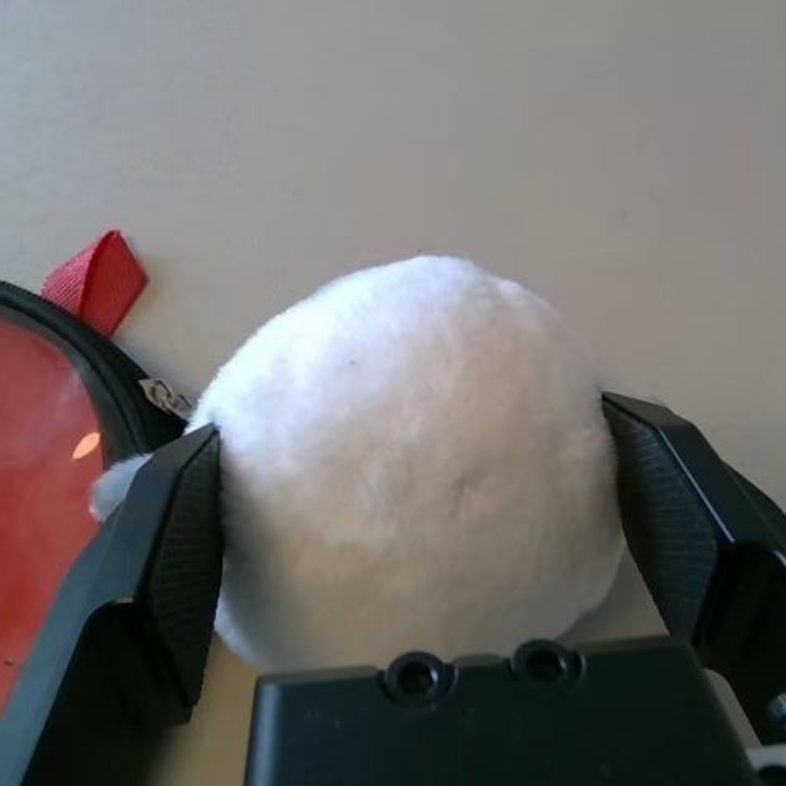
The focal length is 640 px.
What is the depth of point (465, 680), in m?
0.065
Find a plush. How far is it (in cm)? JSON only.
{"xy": [413, 477], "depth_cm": 11.4}
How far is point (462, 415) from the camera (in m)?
0.117
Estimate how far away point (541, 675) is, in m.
0.066
